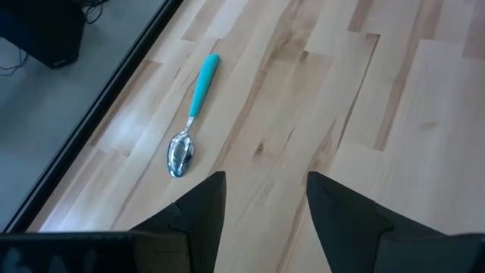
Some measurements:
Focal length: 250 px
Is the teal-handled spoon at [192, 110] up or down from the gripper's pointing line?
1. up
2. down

2

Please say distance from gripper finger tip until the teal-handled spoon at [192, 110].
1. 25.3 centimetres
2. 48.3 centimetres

1

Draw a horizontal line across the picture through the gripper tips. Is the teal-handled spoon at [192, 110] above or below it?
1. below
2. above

2

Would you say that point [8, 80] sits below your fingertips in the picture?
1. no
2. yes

1

